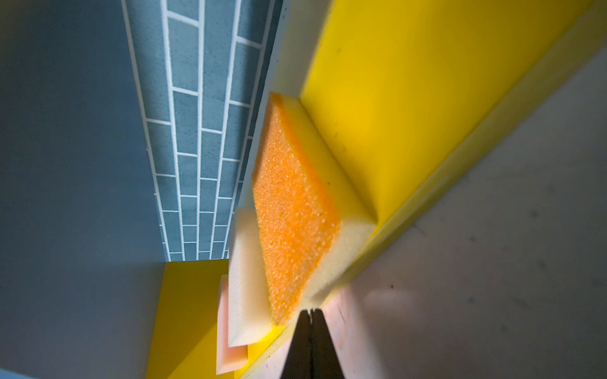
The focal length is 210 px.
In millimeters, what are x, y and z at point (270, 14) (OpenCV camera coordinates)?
(-52, -235, 290)

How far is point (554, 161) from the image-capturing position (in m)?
0.045

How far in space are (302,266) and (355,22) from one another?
10.1cm

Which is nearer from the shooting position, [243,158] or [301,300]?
[301,300]

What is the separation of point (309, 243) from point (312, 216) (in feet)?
0.035

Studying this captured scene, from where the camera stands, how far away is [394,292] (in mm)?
80

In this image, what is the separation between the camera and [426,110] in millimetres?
63

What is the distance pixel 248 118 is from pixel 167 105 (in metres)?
0.128

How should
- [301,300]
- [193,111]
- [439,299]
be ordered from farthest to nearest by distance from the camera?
1. [193,111]
2. [301,300]
3. [439,299]

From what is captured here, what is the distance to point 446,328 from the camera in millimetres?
63

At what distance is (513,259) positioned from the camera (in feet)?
0.164

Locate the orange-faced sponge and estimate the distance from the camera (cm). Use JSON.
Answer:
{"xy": [292, 210], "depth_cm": 9.7}

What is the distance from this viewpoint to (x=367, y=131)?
0.084 metres

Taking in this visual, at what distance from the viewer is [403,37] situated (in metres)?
0.070

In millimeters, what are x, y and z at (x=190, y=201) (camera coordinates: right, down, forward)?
(-294, 9, 532)

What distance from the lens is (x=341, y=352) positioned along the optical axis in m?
0.107

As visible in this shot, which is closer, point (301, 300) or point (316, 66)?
point (301, 300)

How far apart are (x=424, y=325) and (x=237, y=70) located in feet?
1.237
